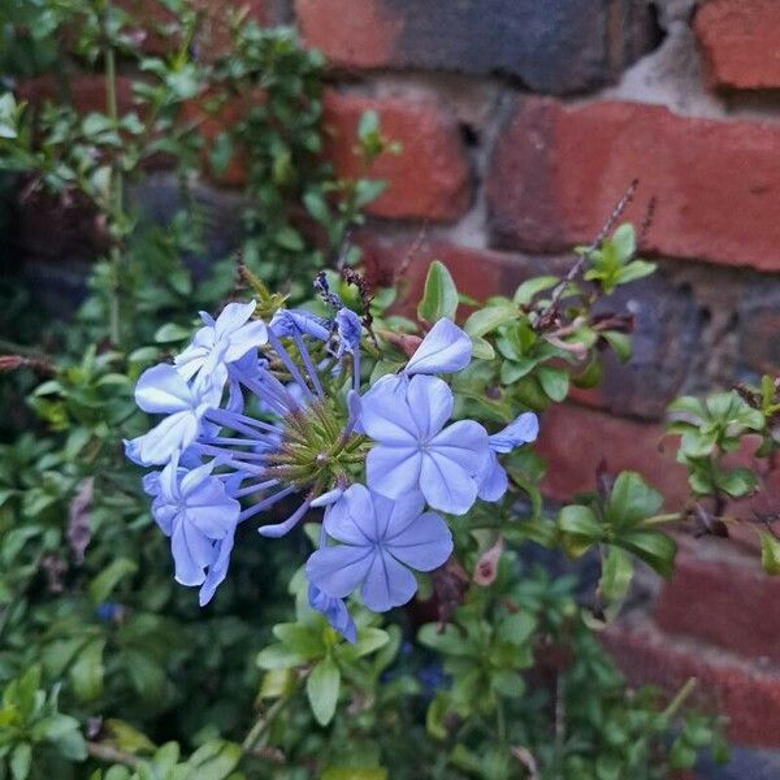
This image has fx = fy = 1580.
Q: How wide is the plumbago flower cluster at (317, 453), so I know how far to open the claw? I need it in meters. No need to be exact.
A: The plumbago flower cluster at (317, 453): about 0.07 meters.
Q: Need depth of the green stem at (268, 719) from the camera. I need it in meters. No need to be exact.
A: I'd estimate 0.36 meters.
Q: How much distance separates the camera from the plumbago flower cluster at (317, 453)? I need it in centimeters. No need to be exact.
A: I'd estimate 29 centimeters.
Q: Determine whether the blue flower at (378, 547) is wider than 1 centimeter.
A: Yep
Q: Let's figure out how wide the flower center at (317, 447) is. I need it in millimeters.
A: Something like 16 millimeters.
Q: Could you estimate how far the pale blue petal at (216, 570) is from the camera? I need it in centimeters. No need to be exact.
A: Around 28 centimeters.
